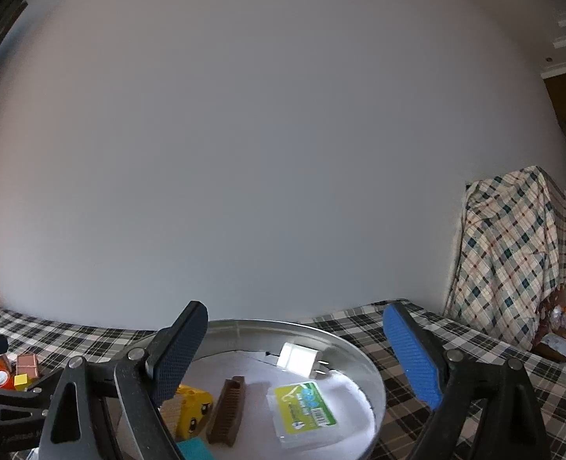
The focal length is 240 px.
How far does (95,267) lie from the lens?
1.173 ft

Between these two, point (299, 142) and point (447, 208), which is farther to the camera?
point (447, 208)

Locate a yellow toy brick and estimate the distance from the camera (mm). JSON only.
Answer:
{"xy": [193, 410], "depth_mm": 156}

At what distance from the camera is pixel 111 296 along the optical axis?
0.36 meters

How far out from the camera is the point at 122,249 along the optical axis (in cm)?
37.1

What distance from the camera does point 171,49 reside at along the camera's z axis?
348mm

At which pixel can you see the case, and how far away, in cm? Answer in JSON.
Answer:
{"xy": [303, 410], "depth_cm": 16.8}

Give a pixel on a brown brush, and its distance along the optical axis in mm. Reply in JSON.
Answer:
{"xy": [226, 410], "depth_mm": 179}

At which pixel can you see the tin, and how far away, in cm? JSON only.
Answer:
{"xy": [252, 324], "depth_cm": 30.7}

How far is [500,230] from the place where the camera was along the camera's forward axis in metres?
0.45

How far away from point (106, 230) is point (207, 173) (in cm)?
22.5

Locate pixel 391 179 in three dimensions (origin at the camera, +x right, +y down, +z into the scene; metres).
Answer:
(0.235, -0.112, 0.478)

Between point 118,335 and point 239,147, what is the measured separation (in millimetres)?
415

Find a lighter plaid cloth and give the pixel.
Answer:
(515, 257)

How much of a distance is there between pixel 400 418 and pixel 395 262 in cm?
37.5

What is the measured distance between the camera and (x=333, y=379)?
238mm

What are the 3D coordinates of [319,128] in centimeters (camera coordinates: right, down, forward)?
(6.8, -19.7, 43.4)

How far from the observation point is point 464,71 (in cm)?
53.1

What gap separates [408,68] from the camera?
0.47 metres

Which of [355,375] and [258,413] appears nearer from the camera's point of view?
[258,413]

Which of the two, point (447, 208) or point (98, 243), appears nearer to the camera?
point (98, 243)

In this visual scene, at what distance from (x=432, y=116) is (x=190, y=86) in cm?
58.3
